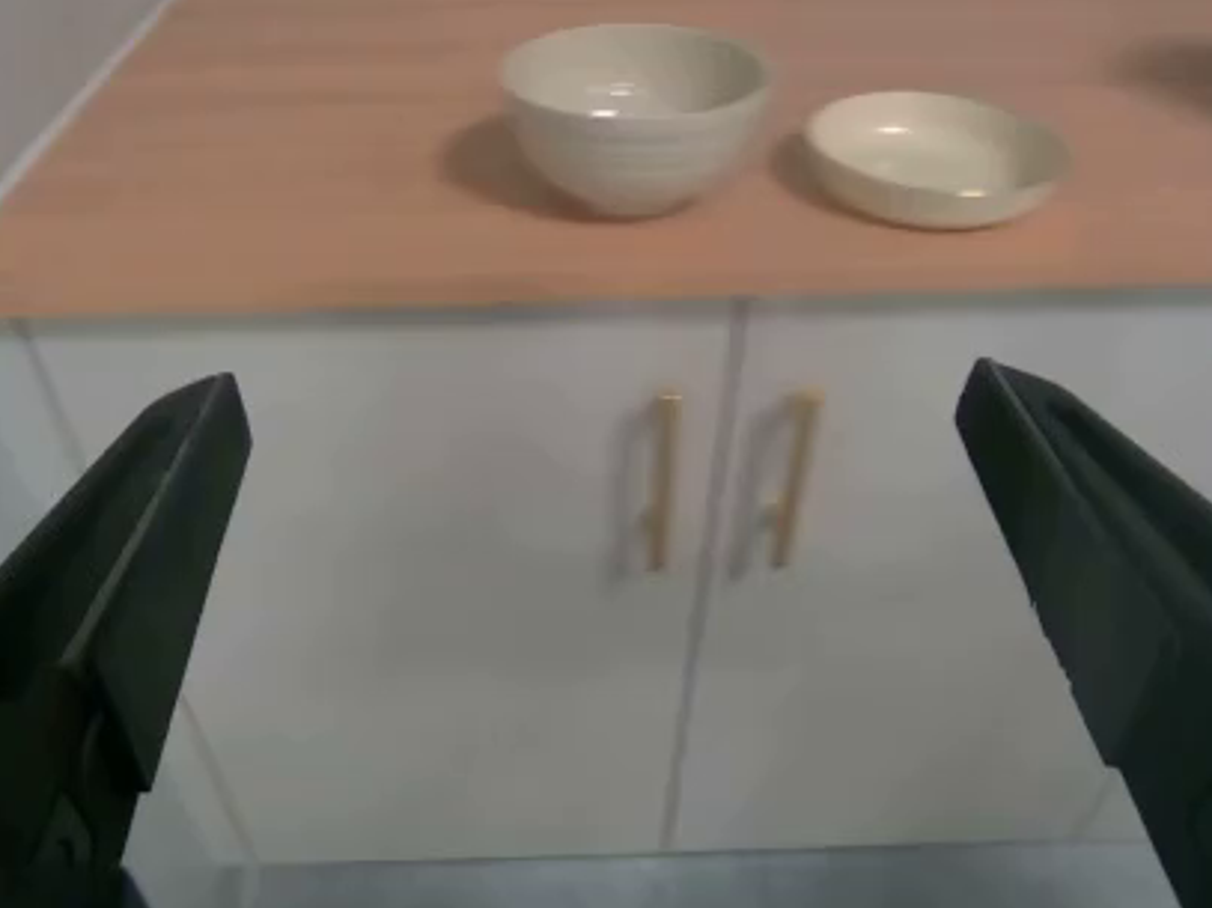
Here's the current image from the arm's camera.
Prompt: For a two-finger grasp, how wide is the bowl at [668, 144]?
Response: 12.5 cm

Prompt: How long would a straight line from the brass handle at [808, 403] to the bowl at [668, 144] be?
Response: 17.5 cm

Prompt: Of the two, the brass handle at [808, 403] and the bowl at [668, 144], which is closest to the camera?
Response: the bowl

